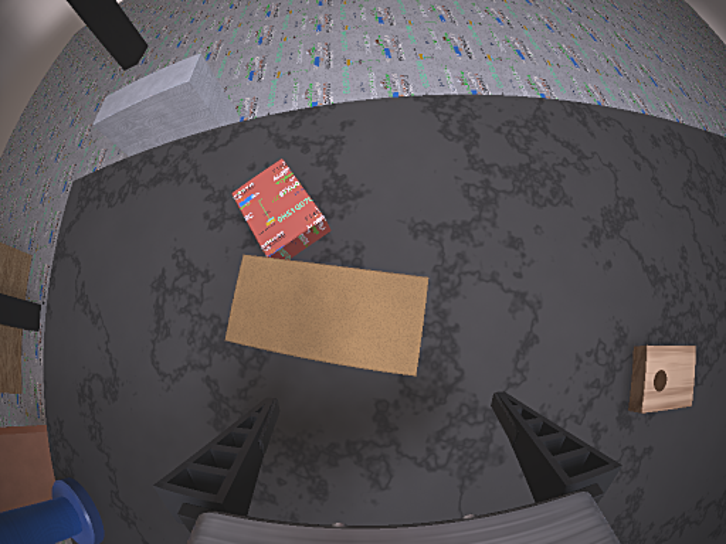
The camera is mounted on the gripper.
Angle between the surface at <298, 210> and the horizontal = 0 degrees
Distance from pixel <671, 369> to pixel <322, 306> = 28.7 cm
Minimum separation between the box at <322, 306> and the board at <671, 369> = 19.3 cm
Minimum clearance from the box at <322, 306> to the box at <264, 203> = 0.6 cm
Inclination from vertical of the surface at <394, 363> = 89 degrees
